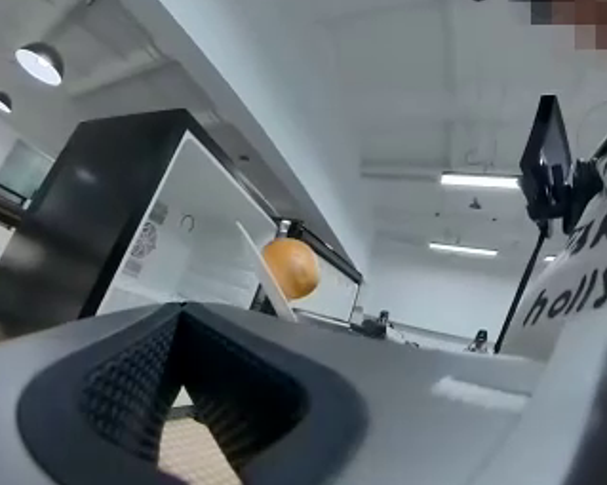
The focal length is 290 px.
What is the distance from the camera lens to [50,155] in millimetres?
3934

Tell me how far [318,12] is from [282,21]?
1.911ft

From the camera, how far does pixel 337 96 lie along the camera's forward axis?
11.007 feet

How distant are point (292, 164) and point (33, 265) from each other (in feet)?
7.31

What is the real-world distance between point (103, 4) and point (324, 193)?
3.38m

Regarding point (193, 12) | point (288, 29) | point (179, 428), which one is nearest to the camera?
point (179, 428)

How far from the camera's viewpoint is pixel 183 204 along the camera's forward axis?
63.9cm

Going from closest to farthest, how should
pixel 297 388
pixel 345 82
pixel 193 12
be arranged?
pixel 297 388 → pixel 193 12 → pixel 345 82

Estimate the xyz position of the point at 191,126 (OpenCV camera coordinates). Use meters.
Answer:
(-0.148, -0.158, 0.350)

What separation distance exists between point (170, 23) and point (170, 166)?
4.227 ft

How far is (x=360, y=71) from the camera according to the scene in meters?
2.99

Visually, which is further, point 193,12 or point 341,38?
point 341,38

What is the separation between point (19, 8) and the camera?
1637 millimetres

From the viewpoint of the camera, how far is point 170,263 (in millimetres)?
641

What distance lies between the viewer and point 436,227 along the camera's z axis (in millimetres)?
6056

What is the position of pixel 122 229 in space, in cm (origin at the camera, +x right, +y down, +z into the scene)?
(-20.5, -0.7, 28.9)

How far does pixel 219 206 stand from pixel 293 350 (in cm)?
55.6

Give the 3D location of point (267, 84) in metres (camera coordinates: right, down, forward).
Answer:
(-0.202, -1.138, 1.898)

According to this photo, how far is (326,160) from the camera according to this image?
3.19 m

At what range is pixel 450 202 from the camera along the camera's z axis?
5085 mm

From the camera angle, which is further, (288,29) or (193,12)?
(288,29)

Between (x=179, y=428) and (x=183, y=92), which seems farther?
(x=183, y=92)

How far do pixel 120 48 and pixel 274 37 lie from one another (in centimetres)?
238.5
